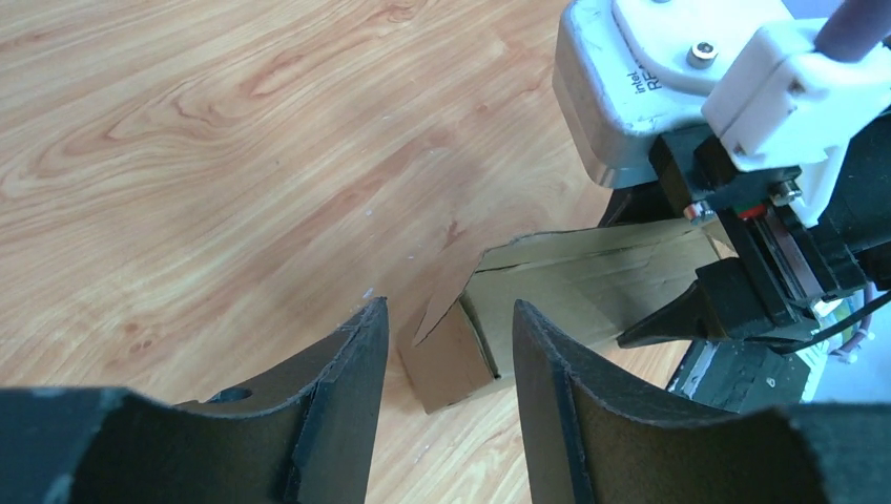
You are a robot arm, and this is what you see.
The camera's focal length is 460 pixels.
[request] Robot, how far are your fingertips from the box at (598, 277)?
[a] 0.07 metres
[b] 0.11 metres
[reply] b
